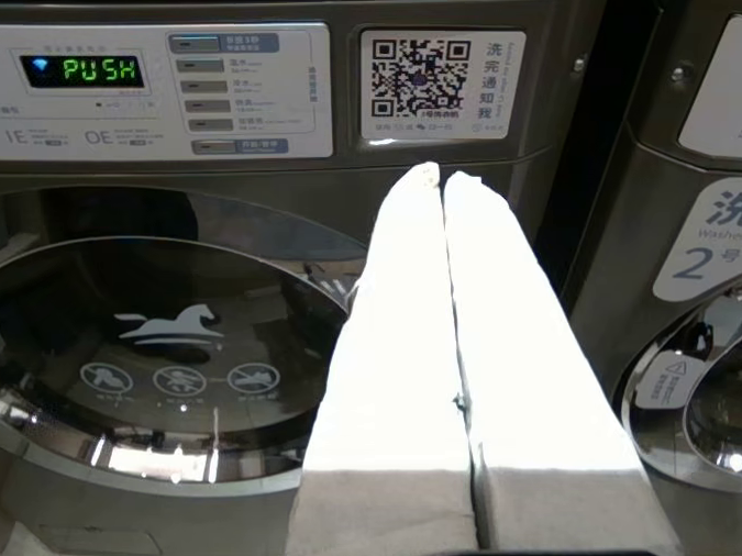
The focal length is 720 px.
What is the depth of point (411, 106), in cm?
47.9
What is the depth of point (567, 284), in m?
0.698
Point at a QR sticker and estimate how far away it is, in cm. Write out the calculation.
Position in the image: (441, 82)
Edge pixels: (361, 88), (516, 88)
Size in pixels = 516 - 361 = 155 px
Physical size ≈ 10.2 cm
Depth = focal length · physical size / size in pixels = 720 · 10.2 / 155 = 47.4 cm
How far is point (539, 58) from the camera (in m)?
0.457
